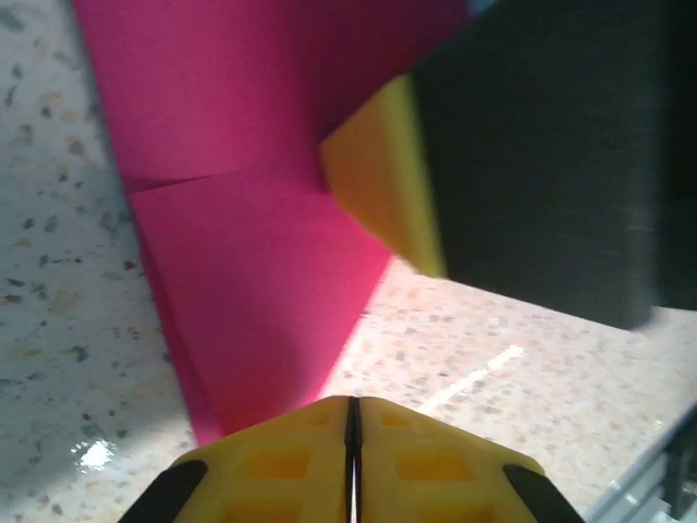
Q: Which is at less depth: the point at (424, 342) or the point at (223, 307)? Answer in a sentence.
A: Of the point at (424, 342) and the point at (223, 307), nearest the camera position is the point at (223, 307).
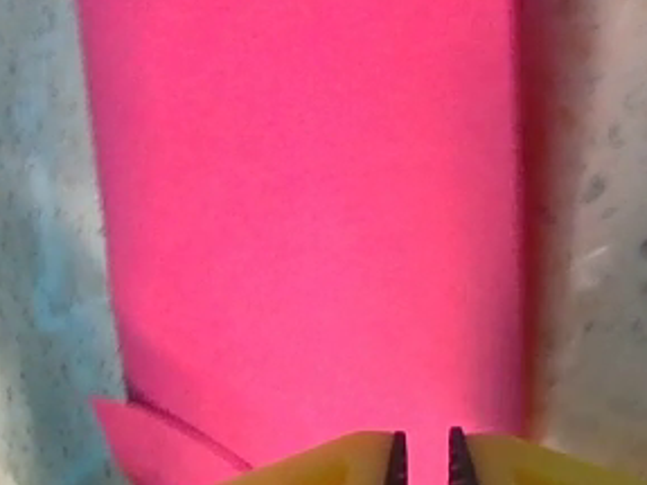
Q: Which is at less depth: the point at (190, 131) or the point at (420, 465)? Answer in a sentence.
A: Of the point at (190, 131) and the point at (420, 465), nearest the camera position is the point at (420, 465).
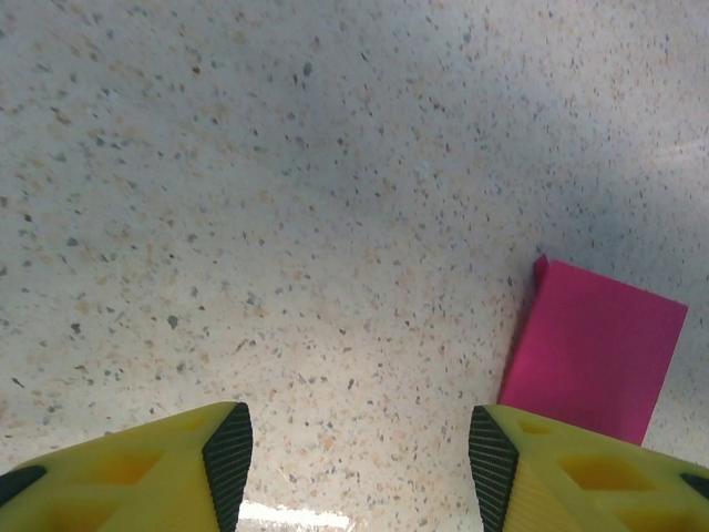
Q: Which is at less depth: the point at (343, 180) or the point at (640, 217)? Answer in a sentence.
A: Of the point at (343, 180) and the point at (640, 217), nearest the camera position is the point at (343, 180).
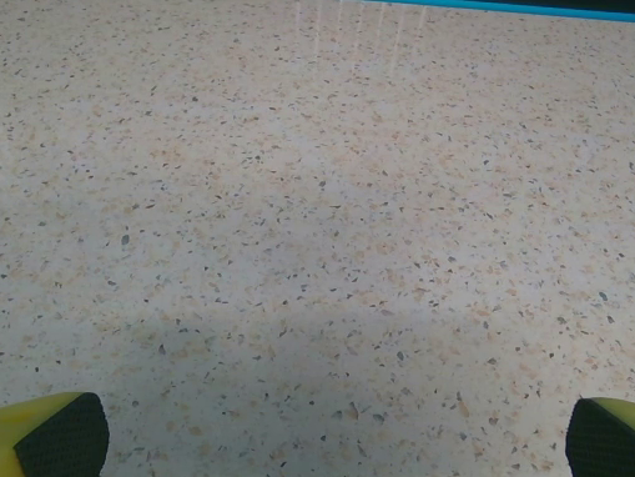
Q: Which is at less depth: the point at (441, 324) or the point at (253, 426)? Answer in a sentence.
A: Of the point at (441, 324) and the point at (253, 426), nearest the camera position is the point at (253, 426).
